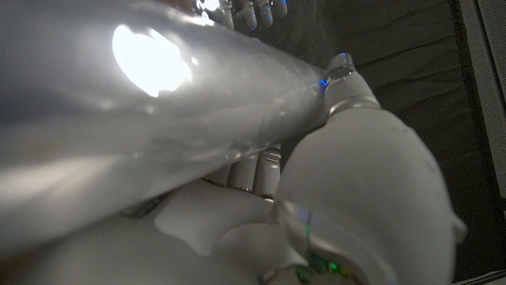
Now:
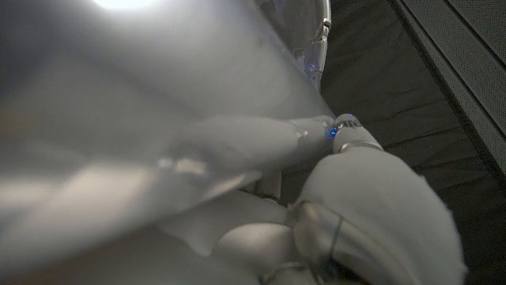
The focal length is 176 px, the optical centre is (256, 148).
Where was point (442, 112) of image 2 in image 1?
[440, 18]
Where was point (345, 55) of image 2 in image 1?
out of view
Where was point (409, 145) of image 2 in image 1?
[397, 58]
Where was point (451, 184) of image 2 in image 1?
[426, 97]
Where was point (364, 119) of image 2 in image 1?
[359, 29]
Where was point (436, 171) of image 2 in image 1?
[416, 84]
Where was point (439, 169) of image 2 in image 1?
[419, 82]
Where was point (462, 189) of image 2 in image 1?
[435, 101]
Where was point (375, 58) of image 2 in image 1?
out of view
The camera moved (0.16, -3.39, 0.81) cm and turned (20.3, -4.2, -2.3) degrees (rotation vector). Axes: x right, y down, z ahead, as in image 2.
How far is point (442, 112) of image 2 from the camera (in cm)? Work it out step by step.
In image 1: (440, 18)
Lens distortion: small, but non-square pixels can throw off triangulation
Depth ≈ 61.5 cm
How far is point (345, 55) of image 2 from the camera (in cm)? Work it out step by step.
In image 1: out of view, so can't triangulate
Depth ≈ 72.9 cm
